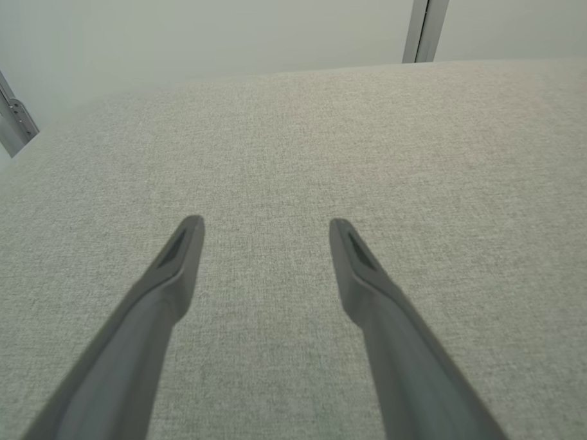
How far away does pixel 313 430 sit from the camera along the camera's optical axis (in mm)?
134

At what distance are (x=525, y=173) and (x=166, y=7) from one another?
0.707 metres

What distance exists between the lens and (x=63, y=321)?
15.7 cm

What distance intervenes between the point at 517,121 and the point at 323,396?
0.273m

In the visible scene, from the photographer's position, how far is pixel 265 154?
25.0cm

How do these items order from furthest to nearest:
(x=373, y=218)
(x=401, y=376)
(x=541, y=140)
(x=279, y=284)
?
(x=541, y=140) > (x=373, y=218) > (x=279, y=284) > (x=401, y=376)

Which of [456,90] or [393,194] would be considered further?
[456,90]

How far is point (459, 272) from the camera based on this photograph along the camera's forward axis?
179mm

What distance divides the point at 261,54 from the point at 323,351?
2.325 ft

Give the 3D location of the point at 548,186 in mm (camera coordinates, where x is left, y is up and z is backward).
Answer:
(-168, 22, -221)

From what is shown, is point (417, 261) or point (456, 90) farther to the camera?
point (456, 90)

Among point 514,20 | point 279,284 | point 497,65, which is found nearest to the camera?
point 279,284

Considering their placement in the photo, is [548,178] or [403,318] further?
[548,178]

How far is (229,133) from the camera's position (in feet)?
0.905

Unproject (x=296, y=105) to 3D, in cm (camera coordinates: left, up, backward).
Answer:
(-0.3, 11.6, -31.3)

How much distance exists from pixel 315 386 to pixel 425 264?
0.088 metres

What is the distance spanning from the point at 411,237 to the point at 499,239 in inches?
1.94

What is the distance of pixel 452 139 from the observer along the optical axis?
0.849ft

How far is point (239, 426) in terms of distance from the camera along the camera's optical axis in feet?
0.436

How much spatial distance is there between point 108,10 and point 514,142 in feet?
2.504

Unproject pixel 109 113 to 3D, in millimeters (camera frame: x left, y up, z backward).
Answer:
(211, 124, -335)

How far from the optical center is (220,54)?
68.9cm

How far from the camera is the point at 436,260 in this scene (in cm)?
18.4
